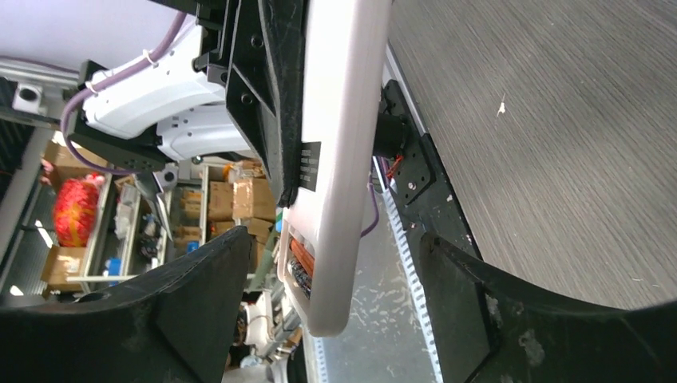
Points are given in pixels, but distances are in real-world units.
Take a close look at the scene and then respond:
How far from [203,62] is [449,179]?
29.1 cm

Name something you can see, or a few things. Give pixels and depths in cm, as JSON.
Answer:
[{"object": "remote control", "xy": [343, 120], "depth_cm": 10.5}, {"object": "orange battery", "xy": [302, 257], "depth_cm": 12.9}]

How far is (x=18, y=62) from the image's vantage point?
1.997 ft

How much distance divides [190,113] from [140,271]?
13.095ft

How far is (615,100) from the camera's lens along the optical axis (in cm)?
25.6

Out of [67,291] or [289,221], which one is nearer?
[289,221]

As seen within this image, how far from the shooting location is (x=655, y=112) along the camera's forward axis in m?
0.234

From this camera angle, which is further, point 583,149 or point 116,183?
point 116,183

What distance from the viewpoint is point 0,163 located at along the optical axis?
11.893 feet

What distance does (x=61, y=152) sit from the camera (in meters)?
3.819

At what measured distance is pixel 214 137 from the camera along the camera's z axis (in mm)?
427

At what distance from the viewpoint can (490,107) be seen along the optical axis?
36.6 cm

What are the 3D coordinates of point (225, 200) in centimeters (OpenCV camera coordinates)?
(-138.6, 9.8, 415.4)

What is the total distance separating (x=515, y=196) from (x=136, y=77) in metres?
0.383

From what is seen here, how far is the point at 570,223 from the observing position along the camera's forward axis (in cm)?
28.0

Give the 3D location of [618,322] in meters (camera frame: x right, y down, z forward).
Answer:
(0.035, 0.016, 0.043)

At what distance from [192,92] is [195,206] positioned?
13.737 ft

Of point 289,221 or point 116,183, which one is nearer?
point 289,221
